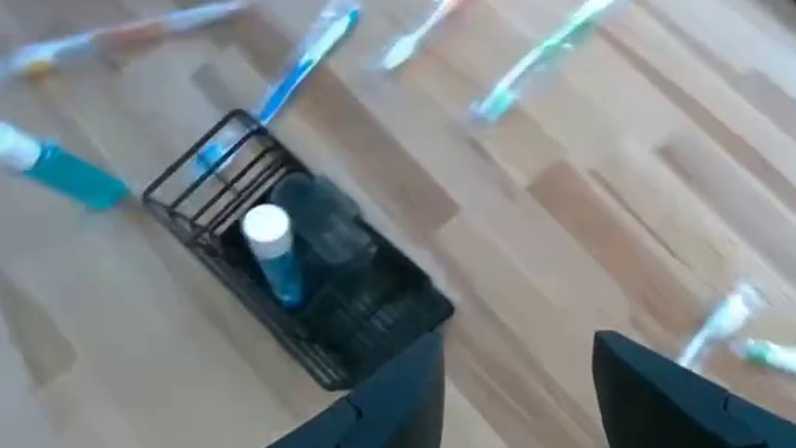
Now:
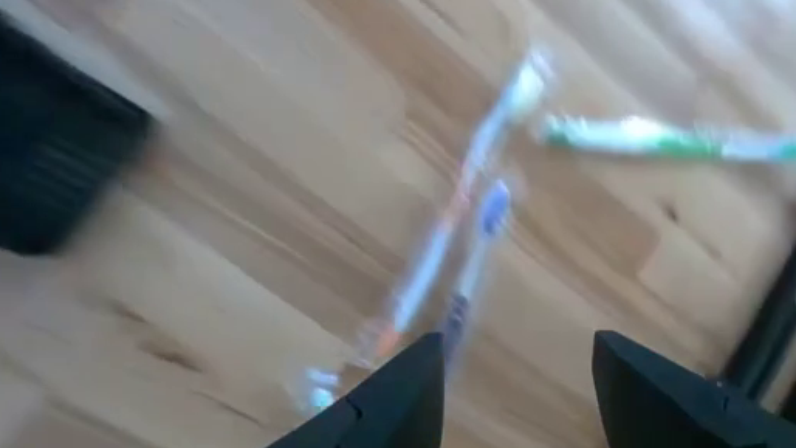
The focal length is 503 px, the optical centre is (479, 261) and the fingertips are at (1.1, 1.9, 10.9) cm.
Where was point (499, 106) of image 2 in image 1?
[707, 325]
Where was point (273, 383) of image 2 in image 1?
out of view
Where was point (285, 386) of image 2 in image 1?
out of view
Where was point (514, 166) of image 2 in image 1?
[715, 376]
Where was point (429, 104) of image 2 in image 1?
[651, 319]
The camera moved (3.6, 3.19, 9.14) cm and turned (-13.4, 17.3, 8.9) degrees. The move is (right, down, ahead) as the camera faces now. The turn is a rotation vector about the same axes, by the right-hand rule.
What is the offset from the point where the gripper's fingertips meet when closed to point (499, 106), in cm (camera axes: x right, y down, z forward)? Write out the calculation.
Match in image 1: (707, 325)
Lens distortion: small
Without the rotation = (707, 325) rotated by (13.4, -17.3, -8.9) degrees = (540, 184)
Parallax in y = 184 − 106 = 78 px
Pixels from centre = 184 − 261 = -77 px
Depth = (focal length × move down − pixels from centre × move ahead) ÷ parallax = (503 × 3.19 − (-77) × 9.14) ÷ 78 = (1604.57 − (-703.78)) ÷ 78 = 2308.35 ÷ 78 = 29.6 cm
Right of the camera = (x − centre x) × depth ÷ focal length = (499 − 479) × 29.6 ÷ 503 = 1.2 cm
Down from the camera = (y − centre y) × depth ÷ focal length = (106 − 261) × 29.6 ÷ 503 = -9.1 cm
From the fingertips = (right, down, depth) − fingertips = (1.2, -9.1, 29.6) − (1.1, 1.9, 10.9) = (0.1, -11.0, 18.7) cm
Between the fingers? no
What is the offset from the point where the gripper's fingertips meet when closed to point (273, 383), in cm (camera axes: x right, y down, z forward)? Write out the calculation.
Match in image 1: out of view, so can't triangulate
Depth by eye ≈ 25.2 cm
Right of the camera = (x − centre x) × depth ÷ focal length = (273 − 479) × 25.2 ÷ 503 = -10.3 cm
Down from the camera = (y − centre y) × depth ÷ focal length = (383 − 261) × 25.2 ÷ 503 = 6.1 cm
From the fingertips = (right, down, depth) − fingertips = (-10.3, 6.1, 25.2) − (1.1, 1.9, 10.9) = (-11.4, 4.2, 14.3) cm
Between the fingers? no
